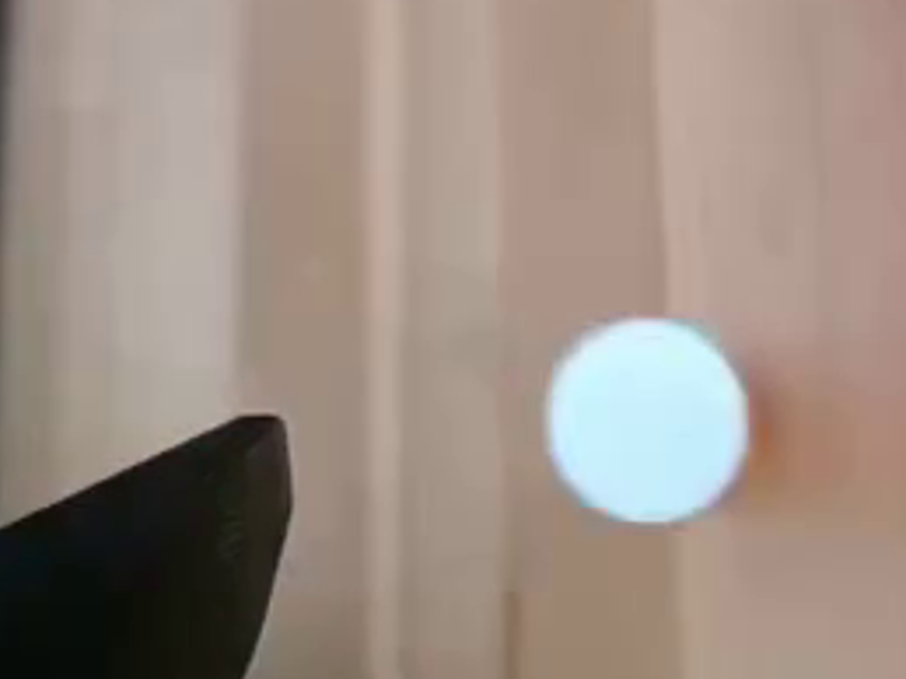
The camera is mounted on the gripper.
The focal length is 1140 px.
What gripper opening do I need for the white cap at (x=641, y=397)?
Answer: Roughly 4 cm
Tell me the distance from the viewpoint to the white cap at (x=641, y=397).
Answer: Roughly 25 cm
